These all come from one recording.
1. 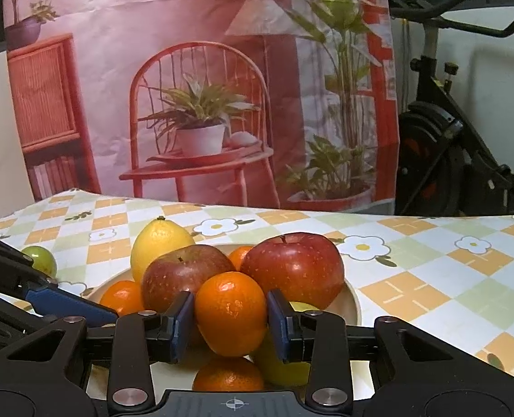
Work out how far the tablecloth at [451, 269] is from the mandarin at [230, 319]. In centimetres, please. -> My estimate is 22.9 cm.
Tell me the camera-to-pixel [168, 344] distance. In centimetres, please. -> It's 9.4 cm away.
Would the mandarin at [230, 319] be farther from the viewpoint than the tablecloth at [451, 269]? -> nope
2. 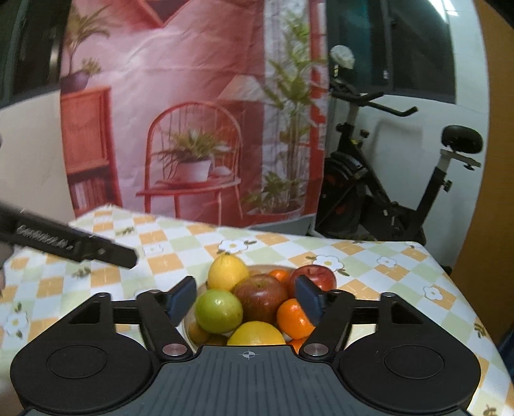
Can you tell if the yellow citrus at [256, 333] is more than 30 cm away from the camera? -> nope
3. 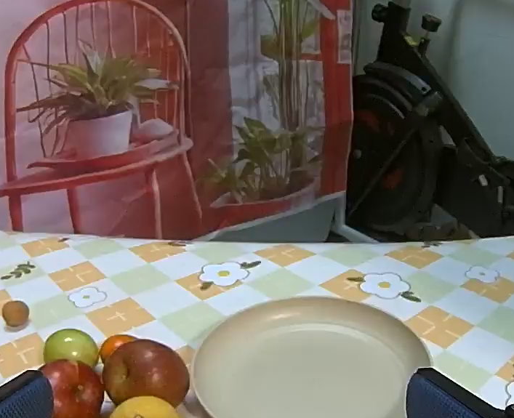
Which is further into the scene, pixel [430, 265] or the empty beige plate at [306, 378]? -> Pixel [430, 265] is deeper.
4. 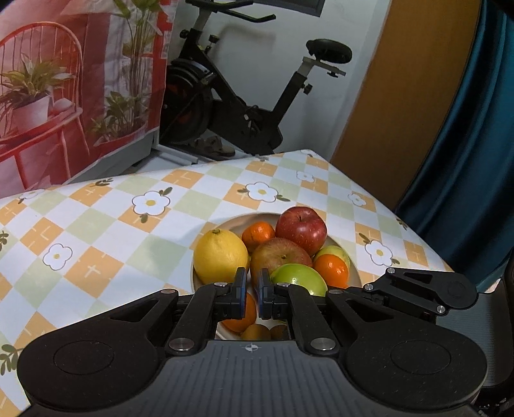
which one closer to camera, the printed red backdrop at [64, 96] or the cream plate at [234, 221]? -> The cream plate is nearer the lens.
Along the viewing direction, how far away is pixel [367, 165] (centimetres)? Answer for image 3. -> 158.9 cm or so.
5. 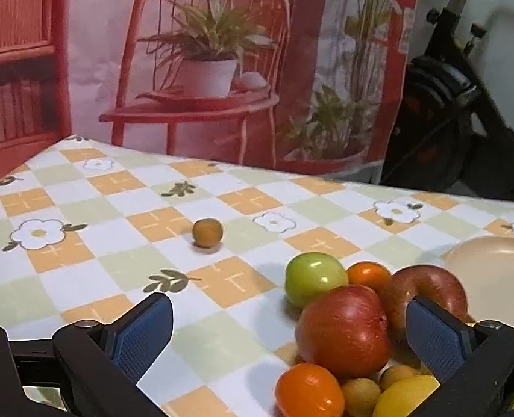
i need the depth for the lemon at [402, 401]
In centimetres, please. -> About 21.1 cm from the camera.
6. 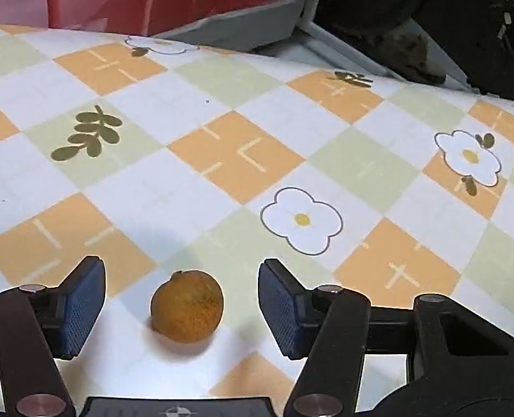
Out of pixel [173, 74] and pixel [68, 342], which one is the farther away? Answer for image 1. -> Pixel [173, 74] is farther.
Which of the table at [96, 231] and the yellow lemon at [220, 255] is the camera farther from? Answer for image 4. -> The table is deeper.
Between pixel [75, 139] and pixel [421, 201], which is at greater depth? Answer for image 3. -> That's pixel [421, 201].
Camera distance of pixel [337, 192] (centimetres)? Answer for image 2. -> I'd estimate 127.6 cm.
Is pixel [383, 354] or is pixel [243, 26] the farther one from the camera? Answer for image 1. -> Probably pixel [243, 26].
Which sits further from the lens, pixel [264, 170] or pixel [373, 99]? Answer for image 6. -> My answer is pixel [373, 99].
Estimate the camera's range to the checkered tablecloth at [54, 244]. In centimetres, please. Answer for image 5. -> The checkered tablecloth at [54, 244] sits about 38.5 cm away.
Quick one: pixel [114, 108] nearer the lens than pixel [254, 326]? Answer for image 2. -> nope
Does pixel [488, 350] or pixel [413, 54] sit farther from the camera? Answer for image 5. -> Pixel [413, 54] is farther.
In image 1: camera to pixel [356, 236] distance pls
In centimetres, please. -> The camera is 35.3 cm from pixel [356, 236].
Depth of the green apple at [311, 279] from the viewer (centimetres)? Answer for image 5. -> Close to 32.4 cm.
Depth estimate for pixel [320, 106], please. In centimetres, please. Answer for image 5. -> It's 120.5 cm away.
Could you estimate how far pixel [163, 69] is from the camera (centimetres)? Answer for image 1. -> The depth is 85.0 cm.
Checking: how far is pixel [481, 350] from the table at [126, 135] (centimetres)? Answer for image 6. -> Estimated: 21.1 cm.
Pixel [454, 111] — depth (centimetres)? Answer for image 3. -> I'd estimate 133.5 cm.
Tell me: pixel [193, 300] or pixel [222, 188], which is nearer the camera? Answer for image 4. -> Pixel [193, 300].
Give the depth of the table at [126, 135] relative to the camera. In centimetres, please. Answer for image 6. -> I'd estimate 24.7 cm.
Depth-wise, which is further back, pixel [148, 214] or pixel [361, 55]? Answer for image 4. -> It's pixel [361, 55].
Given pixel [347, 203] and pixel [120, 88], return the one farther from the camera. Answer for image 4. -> That's pixel [120, 88].
